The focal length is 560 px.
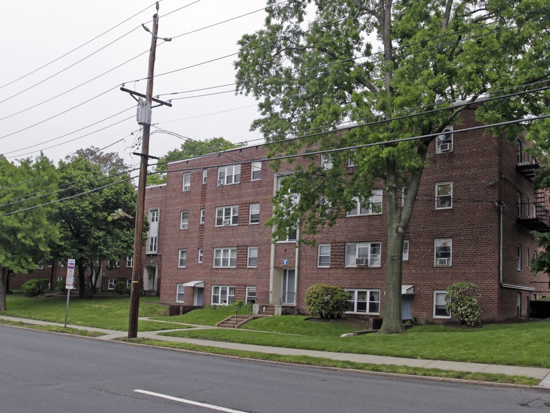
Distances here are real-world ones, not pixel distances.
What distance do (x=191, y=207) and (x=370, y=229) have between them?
1423cm

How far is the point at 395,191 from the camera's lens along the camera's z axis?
21.3 m

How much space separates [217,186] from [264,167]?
13.8 ft

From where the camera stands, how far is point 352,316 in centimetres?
2799

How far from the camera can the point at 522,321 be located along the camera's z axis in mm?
24959

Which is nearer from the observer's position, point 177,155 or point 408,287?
point 408,287

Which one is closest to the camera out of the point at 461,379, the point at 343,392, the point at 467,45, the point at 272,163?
the point at 343,392

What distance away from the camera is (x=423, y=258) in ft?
86.3

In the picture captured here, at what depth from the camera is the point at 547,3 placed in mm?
17353

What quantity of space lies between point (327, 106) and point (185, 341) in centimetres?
992

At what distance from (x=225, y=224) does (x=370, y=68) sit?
1698cm

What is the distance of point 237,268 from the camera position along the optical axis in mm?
34302

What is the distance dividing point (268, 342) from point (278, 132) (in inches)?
328

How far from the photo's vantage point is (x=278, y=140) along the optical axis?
21.9m

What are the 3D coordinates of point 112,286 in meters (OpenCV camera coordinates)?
(-17.08, 8.37, 58.17)

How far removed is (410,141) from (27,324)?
64.2 ft

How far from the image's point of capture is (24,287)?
52015mm

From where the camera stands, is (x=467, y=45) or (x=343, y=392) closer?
(x=343, y=392)

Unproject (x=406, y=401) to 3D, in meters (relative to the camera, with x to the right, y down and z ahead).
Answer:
(2.19, 3.24, 9.27)

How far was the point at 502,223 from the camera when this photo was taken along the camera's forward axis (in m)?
24.8

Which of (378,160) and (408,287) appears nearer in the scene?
(378,160)

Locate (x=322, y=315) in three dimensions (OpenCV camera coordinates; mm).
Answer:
(2342, 5318, 27246)

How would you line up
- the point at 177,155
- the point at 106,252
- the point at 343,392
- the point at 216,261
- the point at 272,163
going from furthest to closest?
the point at 177,155 > the point at 106,252 > the point at 216,261 > the point at 272,163 > the point at 343,392
